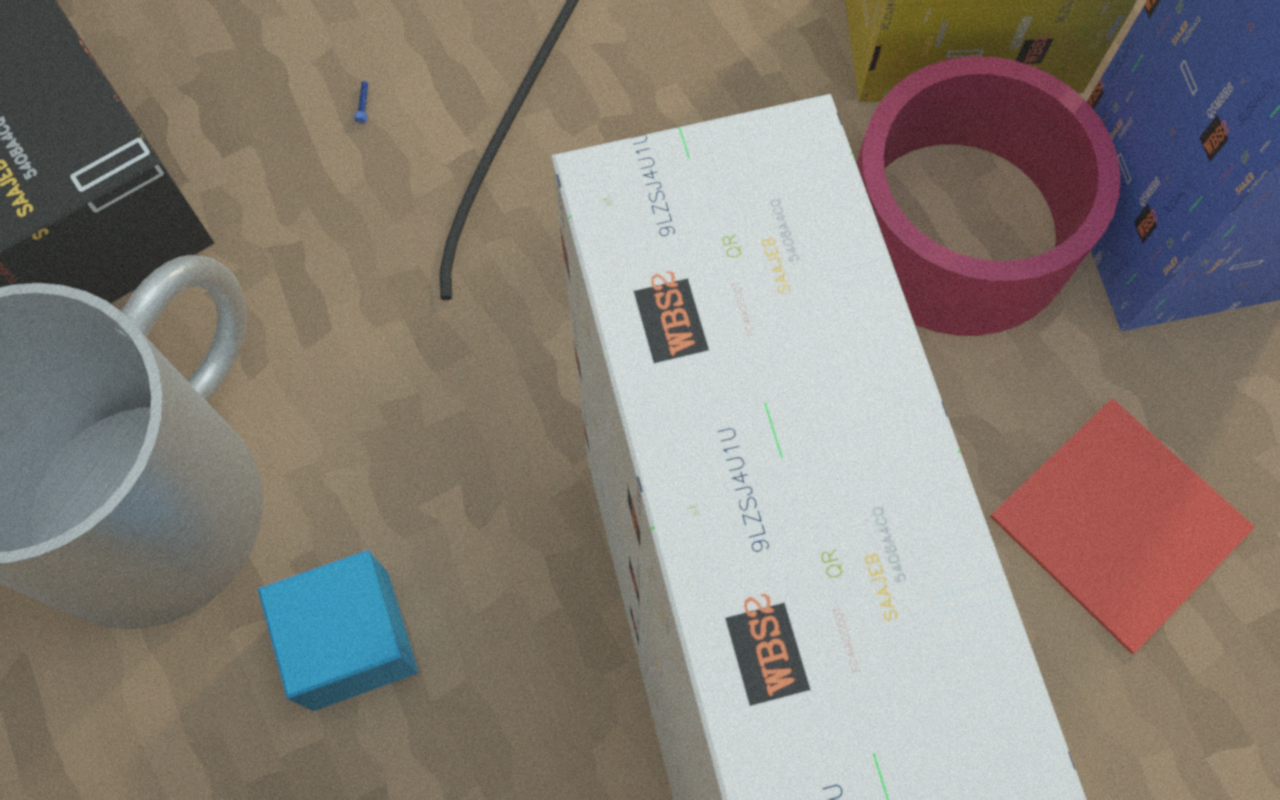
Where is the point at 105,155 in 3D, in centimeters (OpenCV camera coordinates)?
(-18.3, -8.4, 42.6)

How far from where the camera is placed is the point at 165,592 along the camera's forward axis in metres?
0.404

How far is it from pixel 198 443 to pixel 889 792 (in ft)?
0.825

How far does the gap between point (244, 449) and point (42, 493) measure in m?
0.075

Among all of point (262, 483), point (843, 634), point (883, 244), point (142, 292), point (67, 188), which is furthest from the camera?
point (262, 483)

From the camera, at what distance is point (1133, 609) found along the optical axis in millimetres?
431

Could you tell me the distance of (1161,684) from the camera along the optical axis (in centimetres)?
42.5

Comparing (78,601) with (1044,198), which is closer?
(78,601)

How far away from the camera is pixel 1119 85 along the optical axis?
17.11 inches

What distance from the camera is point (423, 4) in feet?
1.709

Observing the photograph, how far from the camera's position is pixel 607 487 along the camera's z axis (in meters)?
0.351

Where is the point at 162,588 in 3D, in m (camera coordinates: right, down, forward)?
(-0.154, 0.061, 0.400)

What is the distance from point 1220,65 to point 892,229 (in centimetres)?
11.2

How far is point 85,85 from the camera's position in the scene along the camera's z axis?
0.435 meters

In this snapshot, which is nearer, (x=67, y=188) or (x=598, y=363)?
(x=598, y=363)

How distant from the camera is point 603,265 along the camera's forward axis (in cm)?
24.4

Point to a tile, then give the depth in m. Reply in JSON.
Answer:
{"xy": [1122, 525], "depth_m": 0.441}

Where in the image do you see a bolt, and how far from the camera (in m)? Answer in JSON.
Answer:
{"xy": [361, 113], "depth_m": 0.497}

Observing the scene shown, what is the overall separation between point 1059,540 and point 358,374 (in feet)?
0.857
